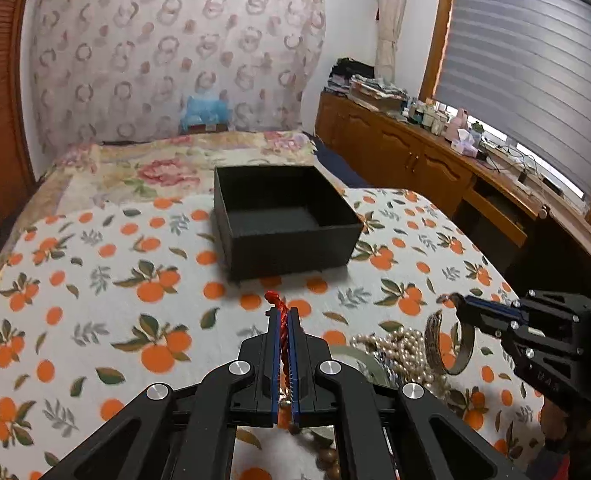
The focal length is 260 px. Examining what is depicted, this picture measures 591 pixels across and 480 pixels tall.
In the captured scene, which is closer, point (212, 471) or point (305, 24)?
point (212, 471)

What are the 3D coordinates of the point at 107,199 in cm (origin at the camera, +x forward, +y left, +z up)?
(74.9, 65.7, 15.0)

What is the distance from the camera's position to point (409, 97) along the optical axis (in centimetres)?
171.4

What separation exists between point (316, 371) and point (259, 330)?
0.455 ft

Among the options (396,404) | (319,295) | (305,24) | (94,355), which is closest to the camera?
(396,404)

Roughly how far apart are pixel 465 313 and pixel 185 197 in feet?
1.11

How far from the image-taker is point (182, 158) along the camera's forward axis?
42.92 inches

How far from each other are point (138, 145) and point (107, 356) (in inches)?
51.34

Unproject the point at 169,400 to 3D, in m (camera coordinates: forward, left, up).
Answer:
(0.058, 0.035, -0.045)

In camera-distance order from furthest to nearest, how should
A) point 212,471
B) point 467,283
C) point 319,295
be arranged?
point 467,283
point 319,295
point 212,471

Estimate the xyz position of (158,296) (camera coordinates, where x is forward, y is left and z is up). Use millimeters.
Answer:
(208, 121, -49)

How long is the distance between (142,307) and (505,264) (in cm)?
160.0

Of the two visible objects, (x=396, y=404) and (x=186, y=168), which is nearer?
(x=396, y=404)

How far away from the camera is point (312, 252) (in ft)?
0.81

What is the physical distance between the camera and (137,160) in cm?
102.3

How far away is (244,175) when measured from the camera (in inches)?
11.96

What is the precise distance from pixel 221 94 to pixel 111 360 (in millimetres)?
2074

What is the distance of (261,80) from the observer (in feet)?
5.93

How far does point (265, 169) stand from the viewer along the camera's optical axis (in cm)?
31.0

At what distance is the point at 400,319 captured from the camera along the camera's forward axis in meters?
0.24

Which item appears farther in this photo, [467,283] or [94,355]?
[467,283]

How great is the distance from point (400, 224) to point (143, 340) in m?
0.36

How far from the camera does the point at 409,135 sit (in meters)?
1.40
